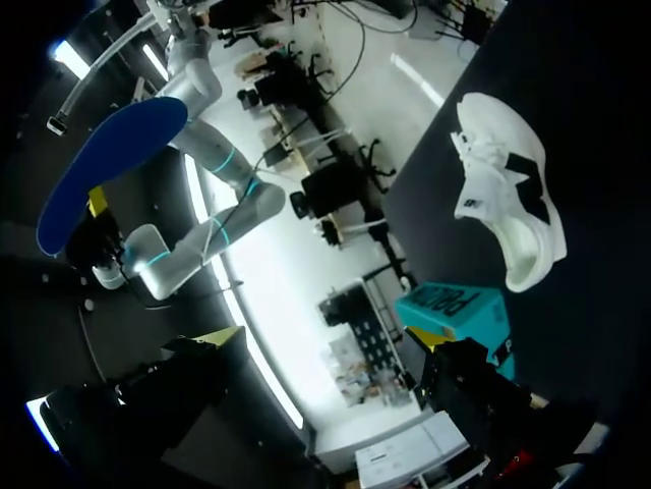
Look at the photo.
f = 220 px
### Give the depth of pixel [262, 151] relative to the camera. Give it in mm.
3349 mm

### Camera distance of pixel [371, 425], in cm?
256.4 cm

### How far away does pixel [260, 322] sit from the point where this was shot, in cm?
311.5 cm

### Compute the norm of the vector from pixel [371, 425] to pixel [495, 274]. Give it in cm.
355.7 cm

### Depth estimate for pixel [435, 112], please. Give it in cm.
106.1 cm

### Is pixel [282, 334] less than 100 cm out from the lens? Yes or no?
no

